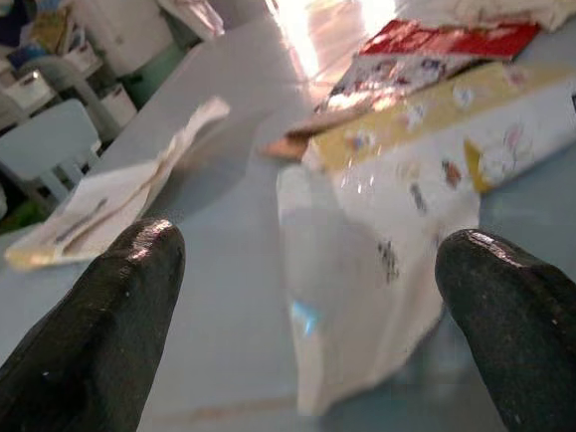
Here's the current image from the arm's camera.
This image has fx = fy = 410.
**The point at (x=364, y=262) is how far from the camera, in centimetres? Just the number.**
15.2

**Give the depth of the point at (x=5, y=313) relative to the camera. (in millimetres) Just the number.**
233

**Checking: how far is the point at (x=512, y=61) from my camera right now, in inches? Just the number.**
9.1

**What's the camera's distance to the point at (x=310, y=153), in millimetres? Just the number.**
174

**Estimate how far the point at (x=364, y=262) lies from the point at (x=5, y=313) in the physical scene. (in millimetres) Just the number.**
213

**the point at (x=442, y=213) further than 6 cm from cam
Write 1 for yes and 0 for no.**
1

